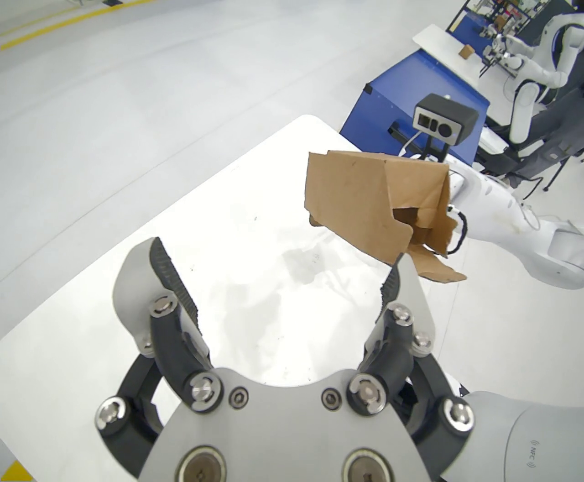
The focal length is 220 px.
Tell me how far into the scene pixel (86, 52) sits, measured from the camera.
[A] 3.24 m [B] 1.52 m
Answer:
[B] 1.52 m
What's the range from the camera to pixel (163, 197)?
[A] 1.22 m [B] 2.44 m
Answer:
[A] 1.22 m
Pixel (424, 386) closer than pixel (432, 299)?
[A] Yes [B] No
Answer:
[A] Yes
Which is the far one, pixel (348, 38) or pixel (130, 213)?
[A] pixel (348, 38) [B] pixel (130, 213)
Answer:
[A] pixel (348, 38)
